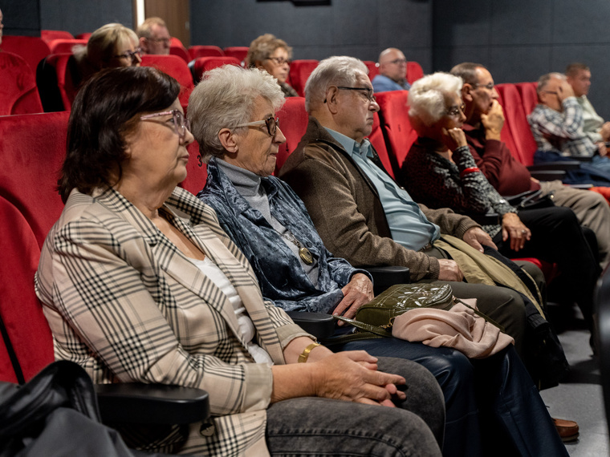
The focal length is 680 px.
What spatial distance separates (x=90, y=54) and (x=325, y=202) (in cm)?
202

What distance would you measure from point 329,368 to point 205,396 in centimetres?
31

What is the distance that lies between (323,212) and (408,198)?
462 millimetres

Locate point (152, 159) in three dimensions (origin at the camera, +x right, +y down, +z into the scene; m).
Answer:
(-0.29, -0.13, 1.29)

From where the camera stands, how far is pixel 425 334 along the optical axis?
5.13ft

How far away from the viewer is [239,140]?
178 centimetres

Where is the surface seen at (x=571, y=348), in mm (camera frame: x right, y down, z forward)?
(1114, 502, 2820)

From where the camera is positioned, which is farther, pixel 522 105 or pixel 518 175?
pixel 522 105

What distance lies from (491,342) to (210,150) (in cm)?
87

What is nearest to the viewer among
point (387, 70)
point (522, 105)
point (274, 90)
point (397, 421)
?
point (397, 421)

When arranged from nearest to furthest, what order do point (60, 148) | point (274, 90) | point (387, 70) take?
point (60, 148)
point (274, 90)
point (387, 70)

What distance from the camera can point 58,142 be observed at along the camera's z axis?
56.1 inches

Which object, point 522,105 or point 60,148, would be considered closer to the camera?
point 60,148

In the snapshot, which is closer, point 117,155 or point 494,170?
point 117,155

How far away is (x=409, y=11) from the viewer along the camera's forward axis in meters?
8.38

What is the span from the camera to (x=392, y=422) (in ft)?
3.71

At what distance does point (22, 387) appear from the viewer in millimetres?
867

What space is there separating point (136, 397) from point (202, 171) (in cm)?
102

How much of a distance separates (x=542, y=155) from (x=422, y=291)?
3.07 metres

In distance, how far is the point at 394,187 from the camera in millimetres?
2387

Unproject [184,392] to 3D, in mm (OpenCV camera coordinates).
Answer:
(-187, 254, 1053)

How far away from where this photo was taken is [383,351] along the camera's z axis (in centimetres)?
156

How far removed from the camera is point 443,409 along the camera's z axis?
4.44ft
